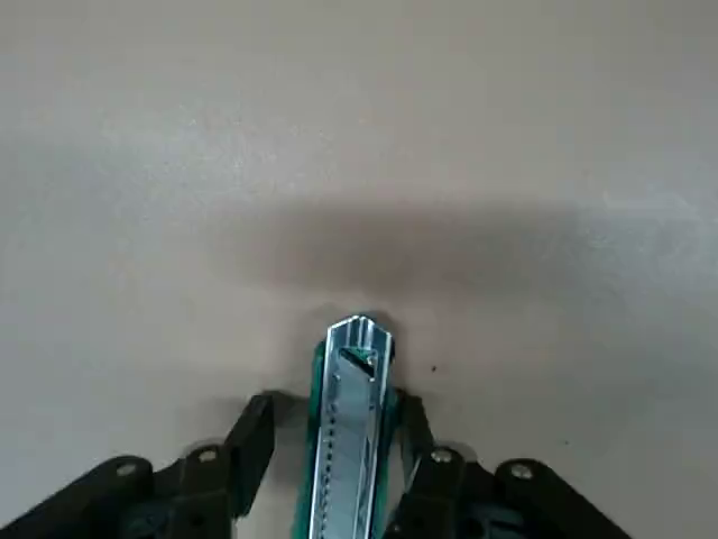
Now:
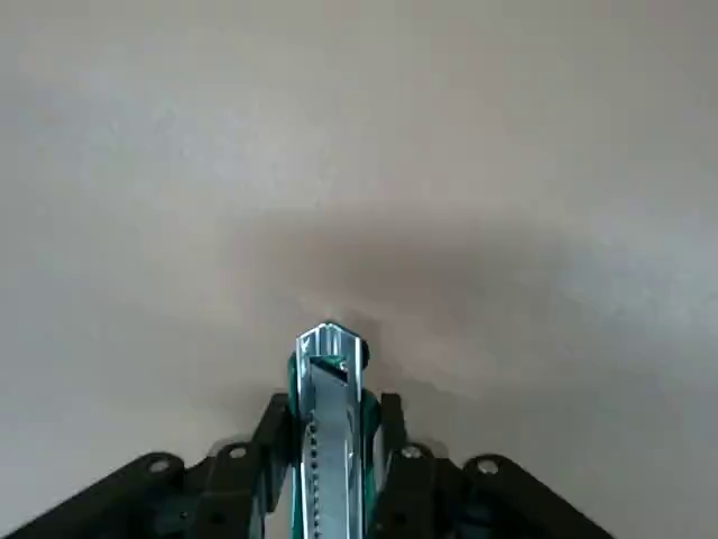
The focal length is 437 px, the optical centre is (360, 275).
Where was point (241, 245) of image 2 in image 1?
[217, 218]
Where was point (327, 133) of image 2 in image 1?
[294, 68]
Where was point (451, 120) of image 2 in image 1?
[438, 28]
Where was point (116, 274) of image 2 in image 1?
[80, 276]
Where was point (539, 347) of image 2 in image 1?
[585, 282]
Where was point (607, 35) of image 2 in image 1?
out of view
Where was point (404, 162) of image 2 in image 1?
[390, 87]
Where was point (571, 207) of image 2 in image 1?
[598, 107]
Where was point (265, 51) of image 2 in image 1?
out of view
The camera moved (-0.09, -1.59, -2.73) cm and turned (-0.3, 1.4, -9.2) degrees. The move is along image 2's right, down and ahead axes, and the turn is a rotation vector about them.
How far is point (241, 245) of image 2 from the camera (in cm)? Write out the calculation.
In image 1: (217, 218)
Lens distortion: small
Without the rotation = (217, 218) rotated by (0.3, -1.4, 9.2) degrees = (216, 192)
Disparity in y = 192 - 245 = -53 px
Pixels from centre = 192 - 275 = -83 px
Depth = (focal length · move down - pixels from centre · move ahead) / disparity = (437 · (-1.59) - (-83) · (-2.73)) / (-53) = (-694.83 - 226.59) / (-53) = -921.42 / (-53) = 17.4 cm
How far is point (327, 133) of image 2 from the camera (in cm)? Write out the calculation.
In image 1: (294, 68)
Lens distortion: small
Without the rotation = (294, 68) rotated by (0.3, -1.4, 9.2) degrees = (317, 56)
Disparity in y = 56 - 133 = -77 px
Pixels from centre = 56 - 275 = -219 px
Depth = (focal length · move down - pixels from centre · move ahead) / disparity = (437 · (-1.59) - (-219) · (-2.73)) / (-77) = (-694.83 - 597.87) / (-77) = -1292.7 / (-77) = 16.8 cm
